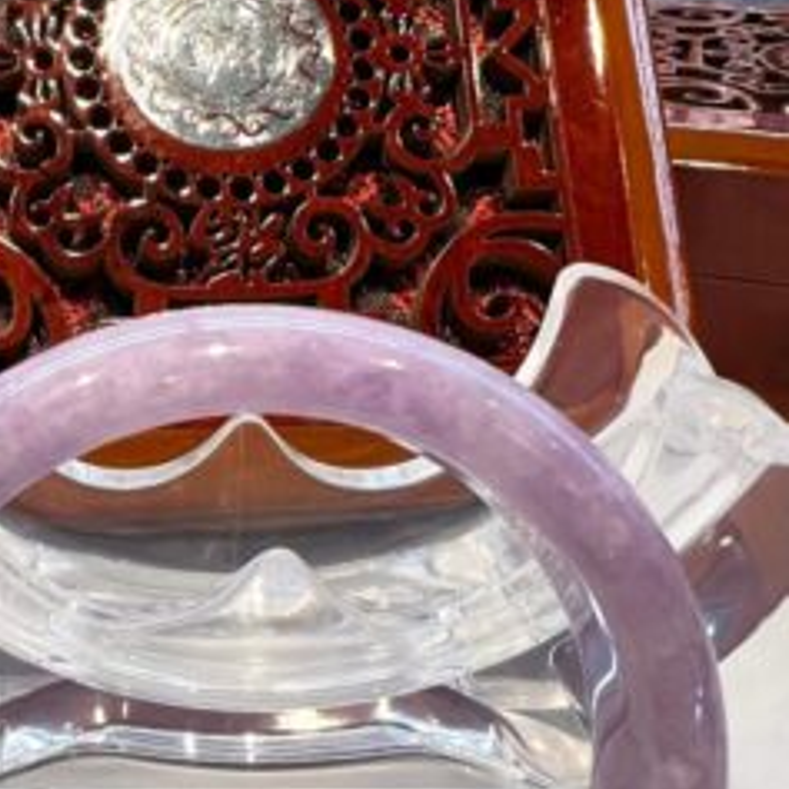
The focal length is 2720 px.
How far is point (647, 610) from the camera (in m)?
0.202
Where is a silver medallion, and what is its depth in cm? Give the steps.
Location: (221, 51)
Edge pixels: (108, 21), (331, 78)
Span in the image = sqrt((331 - 108)**2 + (78 - 21)**2) = 230 px
Real span ~ 2.4 cm
Depth = focal length * real span / span in the image = 2720 * 2.4 / 230 = 28.4 cm
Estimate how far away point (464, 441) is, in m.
0.200
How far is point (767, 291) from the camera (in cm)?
34.1
